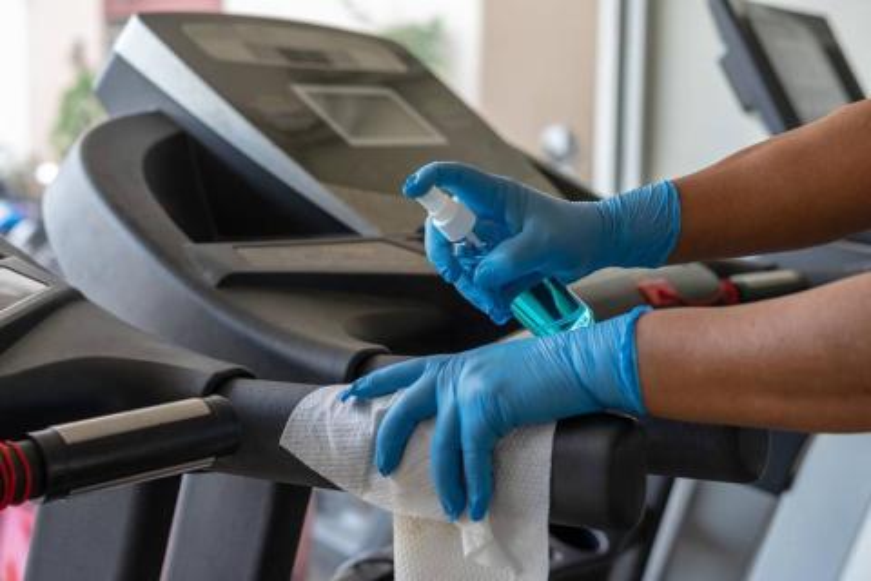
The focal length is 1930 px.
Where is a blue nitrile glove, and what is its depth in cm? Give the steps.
Location: (501, 402)
Endpoints: (378, 445), (632, 351)
Apparent size = sqrt((632 - 378)^2 + (445 - 351)^2) = 271 px
True size ≈ 18.5 cm
Depth = focal length * true size / apparent size = 1930 * 18.5 / 271 = 131.8 cm
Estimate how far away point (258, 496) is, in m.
1.609
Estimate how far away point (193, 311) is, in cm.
163.1
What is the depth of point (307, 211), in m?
1.953
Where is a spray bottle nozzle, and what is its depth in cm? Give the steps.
Location: (449, 215)
Endpoints: (423, 195), (469, 233)
Apparent size = sqrt((469 - 423)^2 + (233 - 195)^2) = 60 px
True size ≈ 4.4 cm
Depth = focal length * true size / apparent size = 1930 * 4.4 / 60 = 141.5 cm
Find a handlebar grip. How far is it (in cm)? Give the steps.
Location: (129, 447)
Endpoints: (13, 480), (236, 423)
Apparent size = sqrt((236 - 13)^2 + (480 - 423)^2) = 230 px
True size ≈ 14.9 cm
Depth = focal length * true size / apparent size = 1930 * 14.9 / 230 = 125.0 cm
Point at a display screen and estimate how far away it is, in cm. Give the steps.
Location: (369, 115)
Endpoints: (293, 89), (445, 140)
Apparent size = sqrt((445 - 293)^2 + (140 - 89)^2) = 160 px
True size ≈ 17.8 cm
Depth = focal length * true size / apparent size = 1930 * 17.8 / 160 = 214.7 cm
